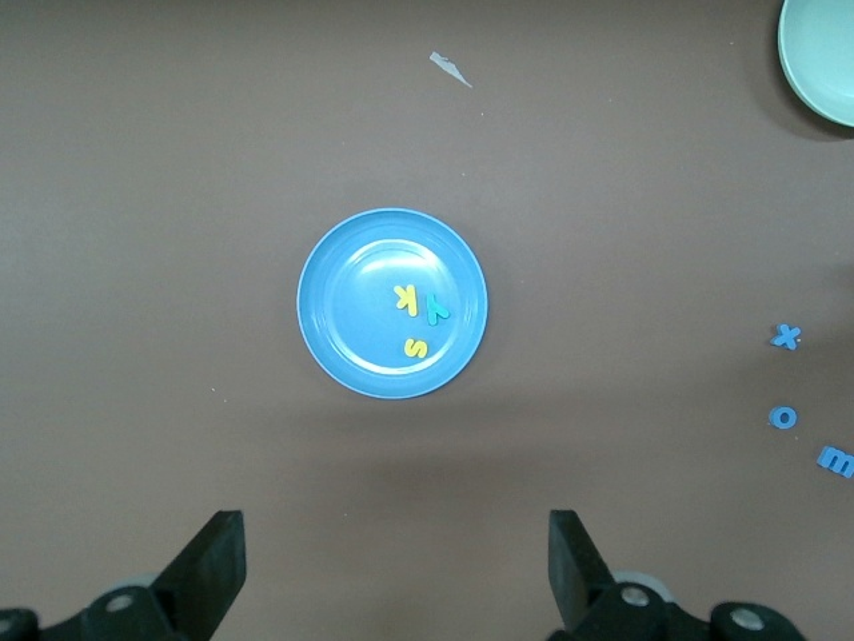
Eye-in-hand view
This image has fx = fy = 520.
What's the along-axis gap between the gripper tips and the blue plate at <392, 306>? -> The forward distance from the fingertips along the tool axis to the blue plate at <392, 306> is 39.3 cm.
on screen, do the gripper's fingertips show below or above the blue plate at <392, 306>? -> The gripper's fingertips appear below the blue plate at <392, 306> in the picture.
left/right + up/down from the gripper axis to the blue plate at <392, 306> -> The sideways and vertical offset from the gripper's axis to the blue plate at <392, 306> is 3.1 cm left and 4.9 cm up.
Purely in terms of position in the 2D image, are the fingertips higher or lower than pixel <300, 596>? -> The fingertips are higher in the 2D image.
